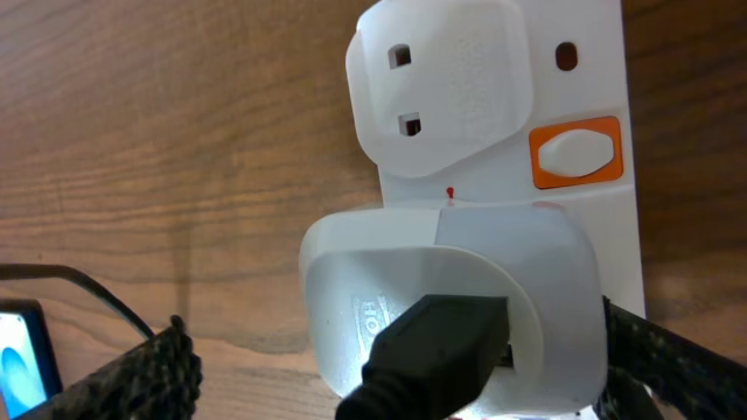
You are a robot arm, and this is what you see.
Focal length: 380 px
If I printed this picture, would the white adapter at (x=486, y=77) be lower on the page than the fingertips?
no
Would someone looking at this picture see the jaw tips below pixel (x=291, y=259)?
yes
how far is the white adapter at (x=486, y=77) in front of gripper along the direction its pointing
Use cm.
2.4
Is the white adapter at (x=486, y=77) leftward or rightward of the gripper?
right
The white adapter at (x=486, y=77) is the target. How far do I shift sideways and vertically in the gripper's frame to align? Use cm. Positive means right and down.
(2.8, -6.2)
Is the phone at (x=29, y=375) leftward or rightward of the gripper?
left
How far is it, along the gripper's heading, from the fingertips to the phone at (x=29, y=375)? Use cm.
12.1
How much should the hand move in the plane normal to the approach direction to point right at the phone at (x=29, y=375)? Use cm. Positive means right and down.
(-24.4, 14.9)
